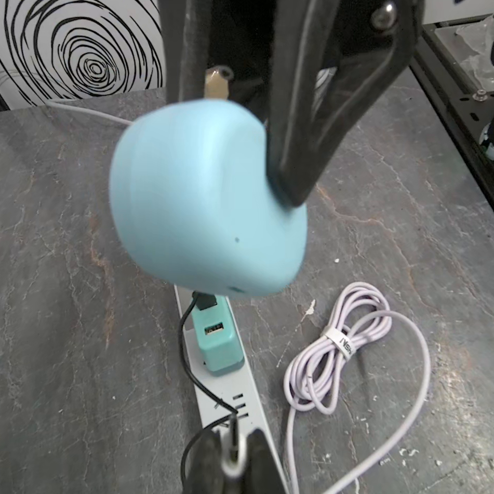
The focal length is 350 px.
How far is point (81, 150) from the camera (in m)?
0.516
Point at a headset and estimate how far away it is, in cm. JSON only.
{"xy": [205, 202], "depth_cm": 6.4}
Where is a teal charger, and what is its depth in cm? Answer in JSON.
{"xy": [217, 342], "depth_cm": 22.5}
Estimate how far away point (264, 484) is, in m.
0.071
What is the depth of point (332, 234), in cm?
35.6
